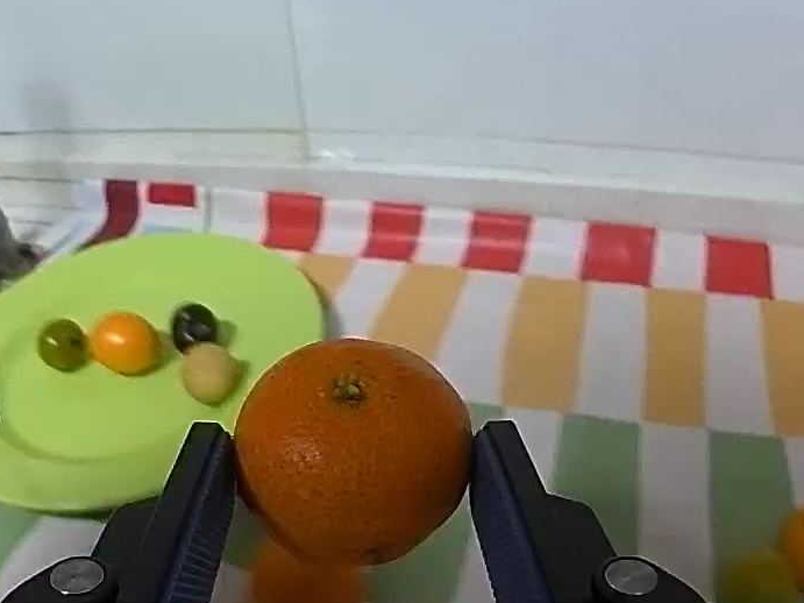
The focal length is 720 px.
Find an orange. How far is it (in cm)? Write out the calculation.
Position in the image: (350, 432)
Edges: (238, 464), (471, 439)
Size in the image = sqrt((471 - 238)**2 + (464 - 439)**2) = 234 px
Physical size ~ 3.8 cm
Distance from the camera = focal length * physical size / size in the image = 720 * 3.8 / 234 = 11.7 cm
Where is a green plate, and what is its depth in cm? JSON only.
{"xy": [92, 437], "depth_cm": 32.1}
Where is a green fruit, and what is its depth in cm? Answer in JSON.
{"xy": [758, 584], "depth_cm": 20.1}
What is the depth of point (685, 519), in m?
0.25
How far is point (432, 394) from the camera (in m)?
0.12
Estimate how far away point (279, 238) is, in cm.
47.0
